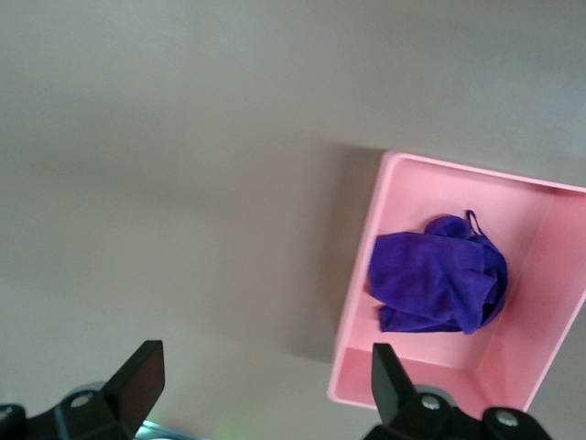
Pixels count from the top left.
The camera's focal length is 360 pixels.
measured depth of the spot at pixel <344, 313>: 51.1 centimetres.
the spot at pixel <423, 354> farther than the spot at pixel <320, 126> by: 10.0 centimetres.
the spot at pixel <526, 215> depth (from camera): 45.6 centimetres.
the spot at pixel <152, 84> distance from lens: 43.8 centimetres.
